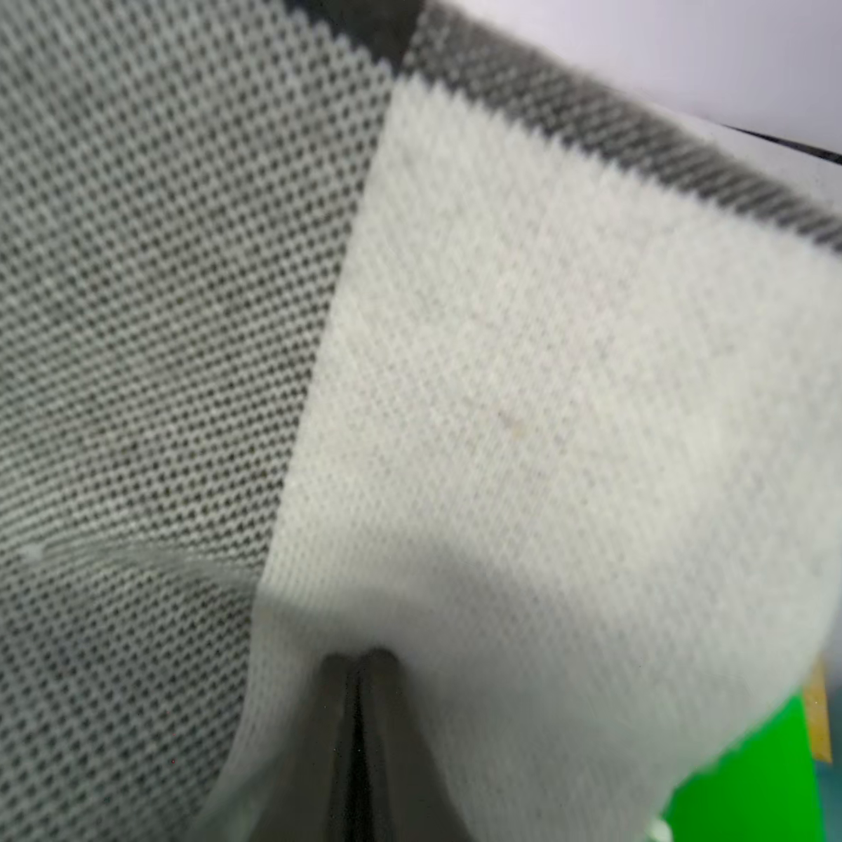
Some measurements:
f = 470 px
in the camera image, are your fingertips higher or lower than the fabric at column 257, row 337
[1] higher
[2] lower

[2]

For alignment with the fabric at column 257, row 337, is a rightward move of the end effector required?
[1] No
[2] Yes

[1]

